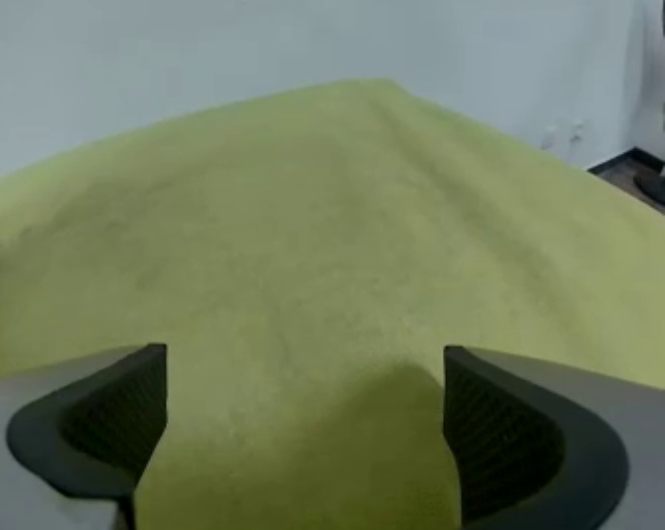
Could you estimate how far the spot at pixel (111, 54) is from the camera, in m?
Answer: 0.420 m.
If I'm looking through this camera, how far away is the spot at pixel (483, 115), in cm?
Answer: 86.5 cm.
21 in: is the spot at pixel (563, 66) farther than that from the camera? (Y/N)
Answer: Y.
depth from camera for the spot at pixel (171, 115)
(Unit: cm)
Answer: 55.5 cm.
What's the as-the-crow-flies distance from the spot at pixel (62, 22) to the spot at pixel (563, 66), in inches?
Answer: 62.2 in.
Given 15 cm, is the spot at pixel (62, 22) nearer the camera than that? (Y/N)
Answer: N.
